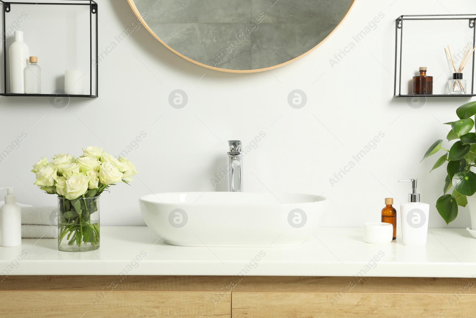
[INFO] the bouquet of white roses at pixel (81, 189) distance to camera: 130 centimetres
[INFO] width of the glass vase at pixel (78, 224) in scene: 11 centimetres
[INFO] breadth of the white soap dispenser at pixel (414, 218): 7 centimetres
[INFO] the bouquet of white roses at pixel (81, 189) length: 28 centimetres
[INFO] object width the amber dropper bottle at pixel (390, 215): 4 centimetres
